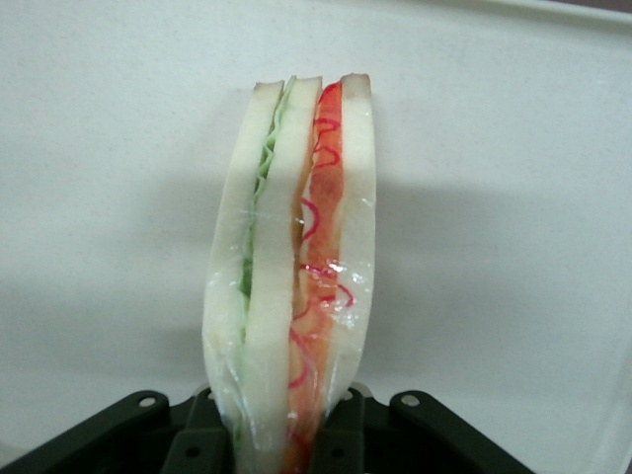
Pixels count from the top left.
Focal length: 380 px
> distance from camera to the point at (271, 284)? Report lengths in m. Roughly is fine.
Its depth is about 0.11 m.
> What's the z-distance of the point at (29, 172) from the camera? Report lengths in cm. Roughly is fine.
17 cm from the camera.
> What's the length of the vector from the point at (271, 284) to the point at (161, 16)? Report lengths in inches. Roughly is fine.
That's roughly 5 in.
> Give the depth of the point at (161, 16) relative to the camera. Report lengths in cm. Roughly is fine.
About 15 cm from the camera.
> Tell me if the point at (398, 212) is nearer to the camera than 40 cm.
yes
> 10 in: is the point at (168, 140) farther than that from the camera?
no
